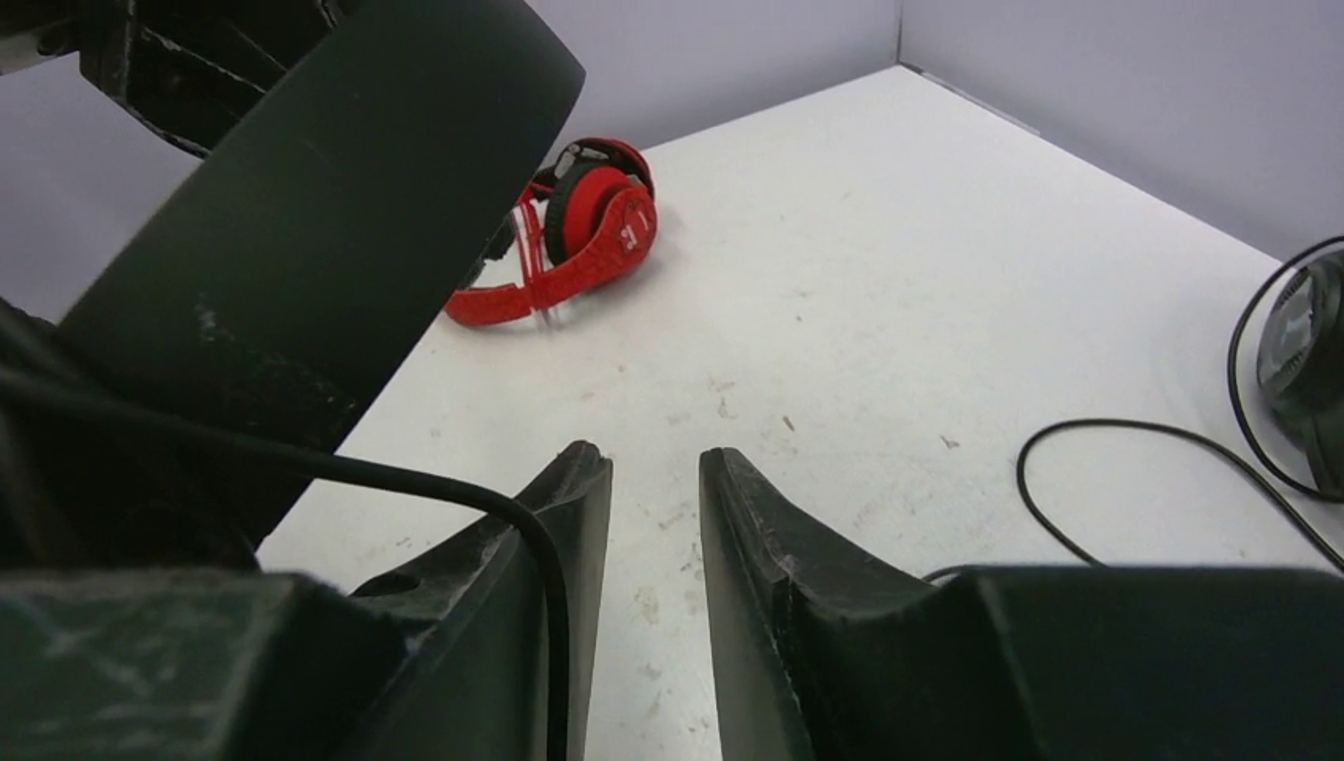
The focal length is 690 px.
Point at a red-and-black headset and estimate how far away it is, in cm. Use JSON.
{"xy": [599, 229], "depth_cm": 49.0}
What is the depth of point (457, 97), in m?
0.070
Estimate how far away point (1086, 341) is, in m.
0.430
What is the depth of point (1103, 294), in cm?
45.8
